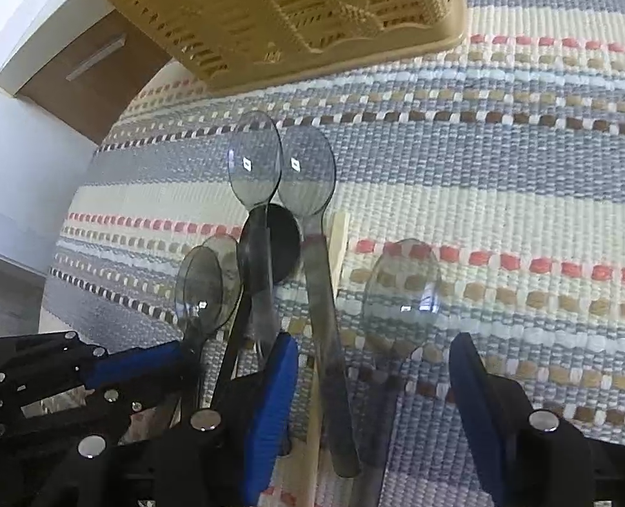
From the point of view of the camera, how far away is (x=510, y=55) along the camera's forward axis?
0.17 meters

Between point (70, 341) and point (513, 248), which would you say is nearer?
point (513, 248)

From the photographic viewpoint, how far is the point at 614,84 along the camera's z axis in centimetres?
13.8

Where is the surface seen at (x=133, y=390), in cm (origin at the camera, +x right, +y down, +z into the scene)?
(-8.7, 6.4, 16.8)

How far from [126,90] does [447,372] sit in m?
0.56

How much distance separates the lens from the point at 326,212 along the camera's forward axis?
0.20m

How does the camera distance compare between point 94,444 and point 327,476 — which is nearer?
point 94,444

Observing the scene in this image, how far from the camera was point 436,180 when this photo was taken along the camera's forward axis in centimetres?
17.2

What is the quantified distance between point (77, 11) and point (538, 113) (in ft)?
1.53

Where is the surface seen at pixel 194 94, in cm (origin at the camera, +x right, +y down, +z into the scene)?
(-9.8, -12.5, 29.0)

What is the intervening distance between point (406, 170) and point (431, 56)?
0.243 ft

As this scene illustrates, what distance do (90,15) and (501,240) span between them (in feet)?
1.53

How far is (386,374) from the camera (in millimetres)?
159

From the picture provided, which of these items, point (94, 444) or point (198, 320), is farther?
point (198, 320)

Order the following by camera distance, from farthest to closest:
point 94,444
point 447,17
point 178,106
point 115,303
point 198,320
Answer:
point 178,106 → point 115,303 → point 198,320 → point 447,17 → point 94,444

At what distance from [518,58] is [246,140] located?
166mm

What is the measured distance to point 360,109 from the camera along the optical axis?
0.20 meters

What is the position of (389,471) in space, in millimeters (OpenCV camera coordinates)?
(29, 91, 146)

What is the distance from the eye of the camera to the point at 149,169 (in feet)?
0.95

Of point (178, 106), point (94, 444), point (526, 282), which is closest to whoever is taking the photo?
point (94, 444)

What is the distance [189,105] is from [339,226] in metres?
0.18

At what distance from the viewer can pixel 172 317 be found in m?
0.23

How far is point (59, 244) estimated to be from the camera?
342 millimetres
